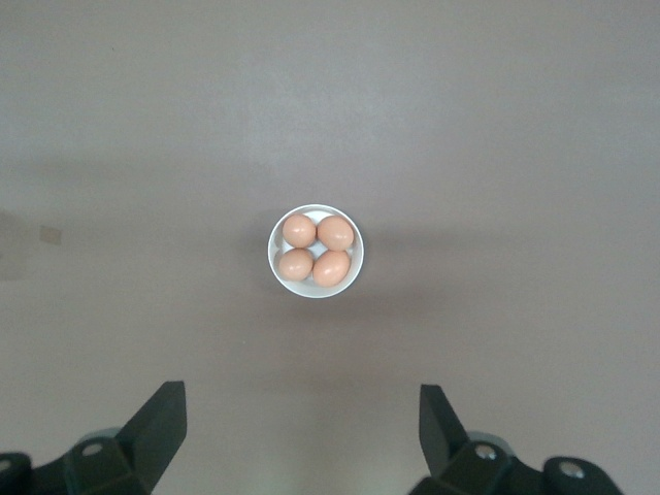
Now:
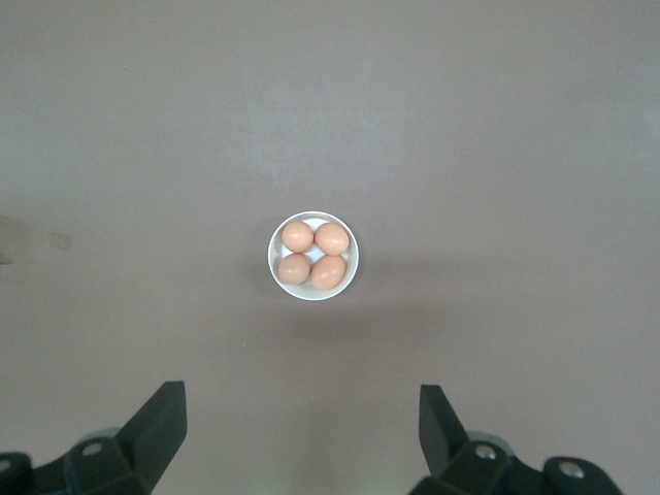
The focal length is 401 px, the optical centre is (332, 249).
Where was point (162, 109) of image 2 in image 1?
[153, 94]
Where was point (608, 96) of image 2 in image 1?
[637, 78]
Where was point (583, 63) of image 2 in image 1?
[610, 41]
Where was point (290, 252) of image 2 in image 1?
[291, 247]
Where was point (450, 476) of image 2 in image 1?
on the gripper
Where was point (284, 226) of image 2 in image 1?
[284, 220]
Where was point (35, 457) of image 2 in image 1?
[35, 457]
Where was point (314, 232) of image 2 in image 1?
[316, 226]
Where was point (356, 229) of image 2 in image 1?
[361, 222]
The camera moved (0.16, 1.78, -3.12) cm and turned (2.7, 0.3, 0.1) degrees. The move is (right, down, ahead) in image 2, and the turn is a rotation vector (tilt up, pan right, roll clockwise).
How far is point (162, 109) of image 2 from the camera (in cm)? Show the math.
Match in image 1: (153, 94)
Lens distortion: small
With the camera's turn undone = (153, 94) rotated by (-2.7, -0.3, -0.1) degrees = (153, 115)
Parallax in x = 153 - 162 = -9 px, too small to triangulate
Depth ~ 54.3 cm
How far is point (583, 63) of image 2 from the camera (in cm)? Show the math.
Match in image 1: (610, 41)
Lens distortion: small
With the camera's turn undone = (610, 41) rotated by (-2.7, -0.3, -0.1) degrees = (600, 65)
Parallax in x = 600 - 583 = 17 px
Pixels from centre = 600 - 332 = 268 px
Depth = (focal length * move right - pixels from centre * move ahead) / parallax = (401 * 0.16 - 268 * (-3.12)) / 17 = (64.16 - (-836.16)) / 17 = 900.32 / 17 = 53.0 cm
